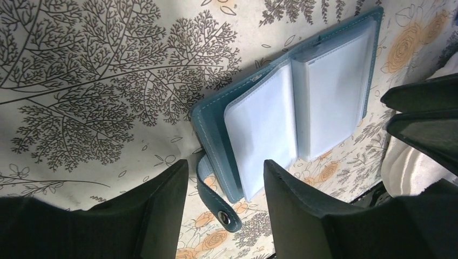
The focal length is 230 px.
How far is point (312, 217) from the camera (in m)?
0.064
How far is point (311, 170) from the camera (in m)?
0.247
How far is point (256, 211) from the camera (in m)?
0.238
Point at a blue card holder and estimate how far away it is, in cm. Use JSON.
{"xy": [212, 109], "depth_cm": 13.5}
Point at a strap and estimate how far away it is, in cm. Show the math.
Position in the image: (228, 218)
Opposite edges: (197, 165), (232, 232)
Span in the image = √((232 − 197)² + (232 − 165)²) = 76 px
Actual span ≈ 4.8 cm
Depth = focal length × actual span / span in the image = 230 × 4.8 / 76 = 14.5 cm
